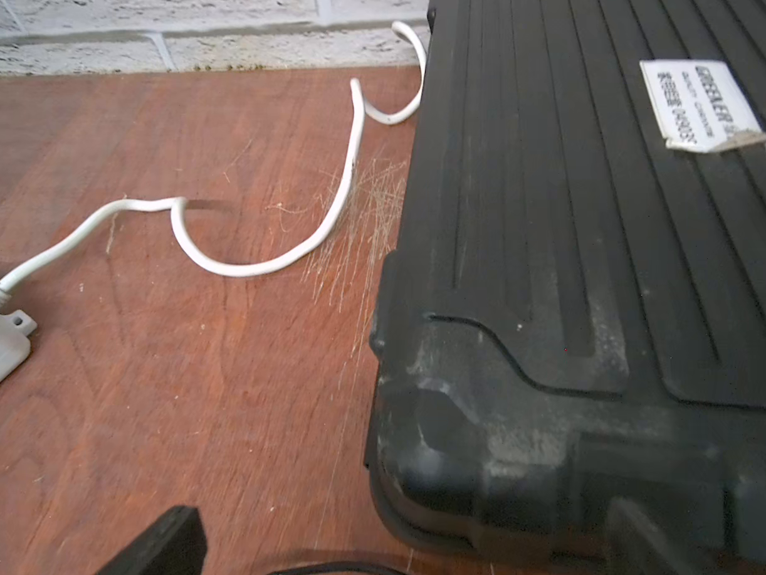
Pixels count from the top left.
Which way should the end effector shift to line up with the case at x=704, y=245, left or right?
Right.
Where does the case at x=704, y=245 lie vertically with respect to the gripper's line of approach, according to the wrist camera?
Up by 1.5 inches.
